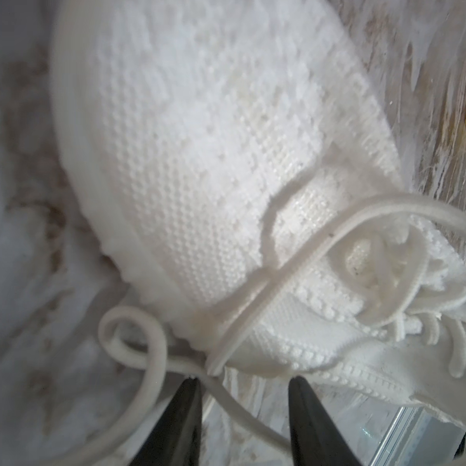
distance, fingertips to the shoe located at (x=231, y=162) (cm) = 8
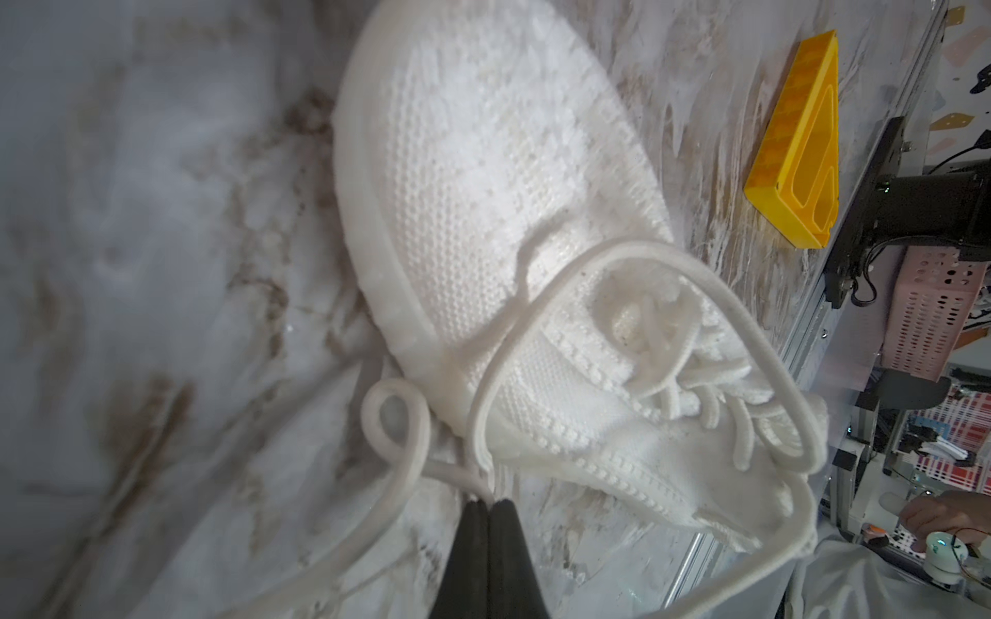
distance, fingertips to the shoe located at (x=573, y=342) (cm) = 5
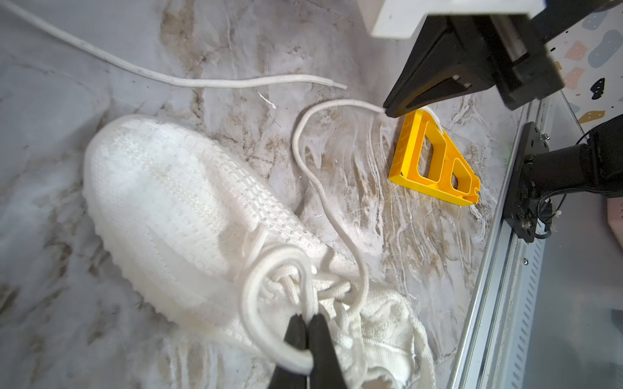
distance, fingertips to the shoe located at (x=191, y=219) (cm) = 7
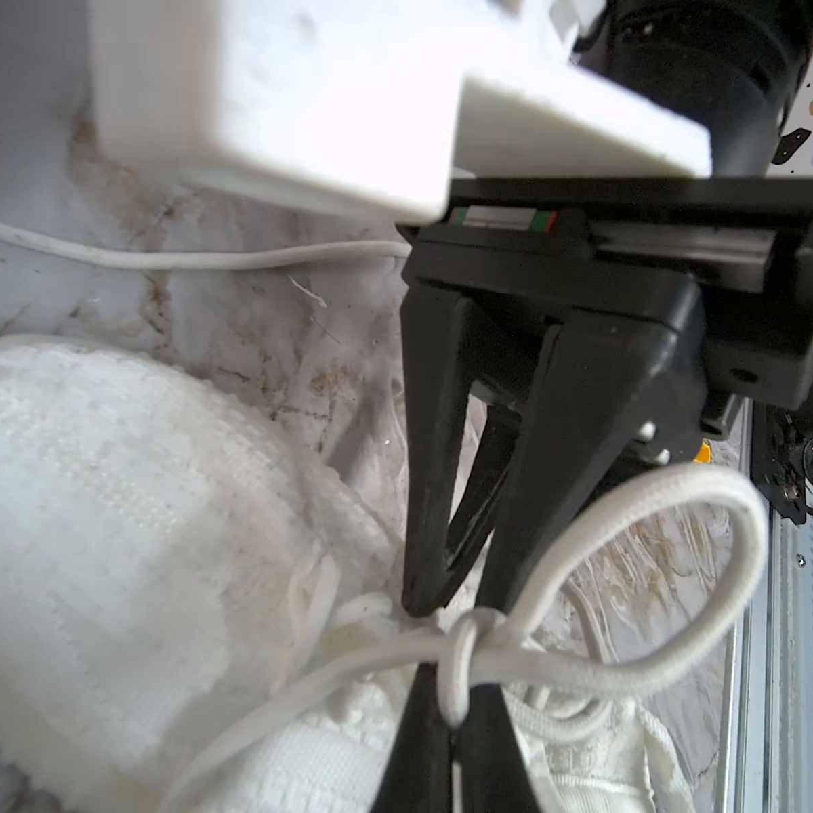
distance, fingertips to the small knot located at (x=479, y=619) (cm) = 2
